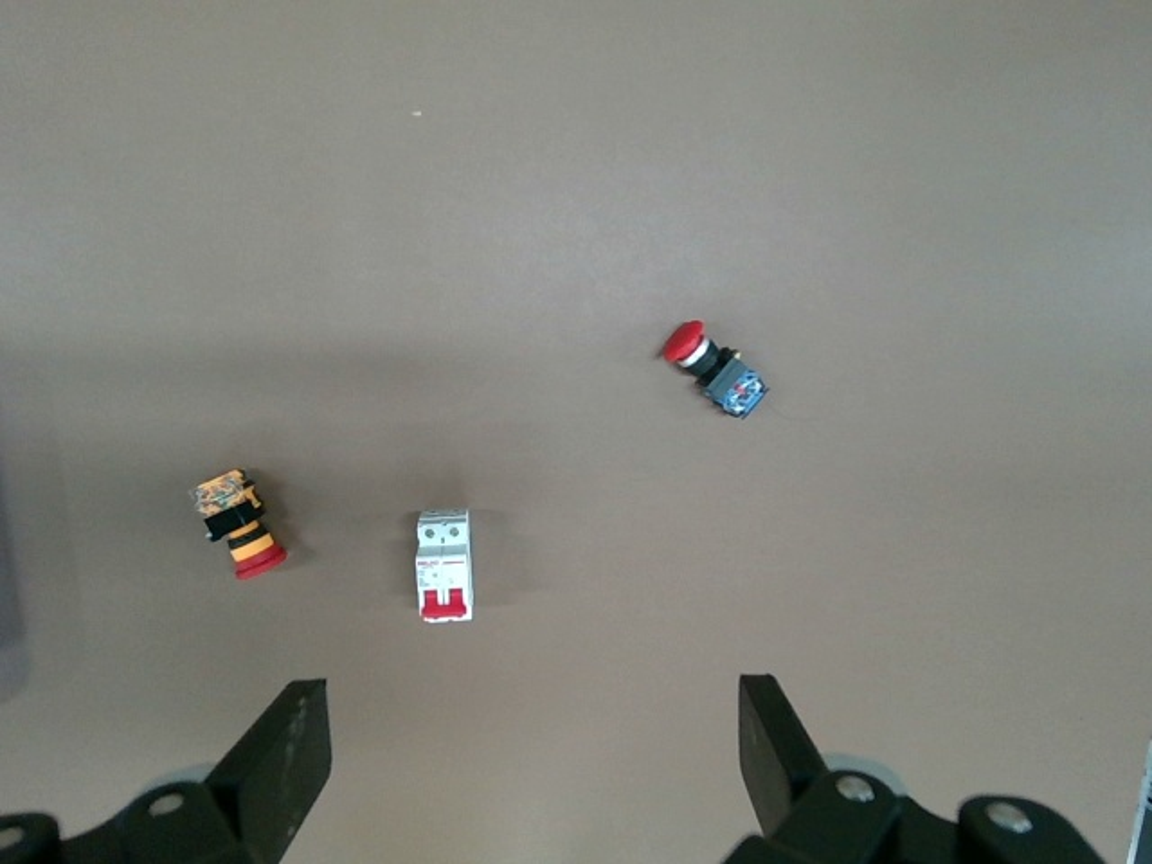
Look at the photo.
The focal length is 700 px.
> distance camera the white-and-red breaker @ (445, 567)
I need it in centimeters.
48.6
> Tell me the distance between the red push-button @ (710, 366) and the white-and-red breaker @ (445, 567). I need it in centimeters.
24.1
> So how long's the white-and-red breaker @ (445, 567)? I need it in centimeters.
7.9
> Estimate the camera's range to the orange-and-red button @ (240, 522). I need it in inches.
19.6
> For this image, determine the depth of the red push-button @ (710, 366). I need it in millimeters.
518
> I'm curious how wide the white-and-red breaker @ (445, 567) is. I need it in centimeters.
4.0
